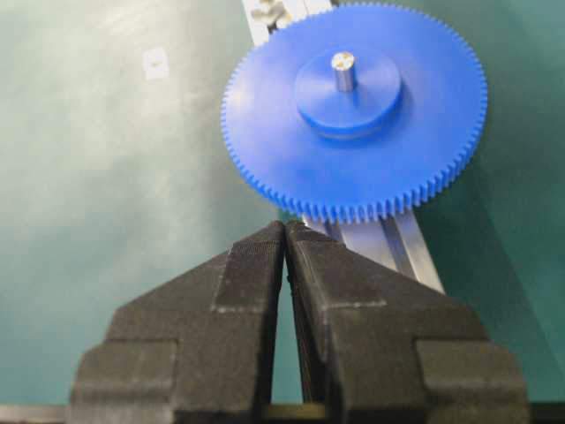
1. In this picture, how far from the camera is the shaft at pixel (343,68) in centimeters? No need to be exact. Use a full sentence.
The shaft at pixel (343,68) appears at a camera distance of 29 centimeters.
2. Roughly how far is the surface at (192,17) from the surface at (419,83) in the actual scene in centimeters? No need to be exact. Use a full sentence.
The direct distance between the surface at (192,17) and the surface at (419,83) works out to 23 centimeters.
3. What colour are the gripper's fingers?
The gripper's fingers are dark grey, almost black.
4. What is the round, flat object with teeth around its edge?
It is a gear.
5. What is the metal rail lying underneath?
Under the gear.
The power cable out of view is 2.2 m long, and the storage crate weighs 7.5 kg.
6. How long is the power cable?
The power cable is 2.2 m long.
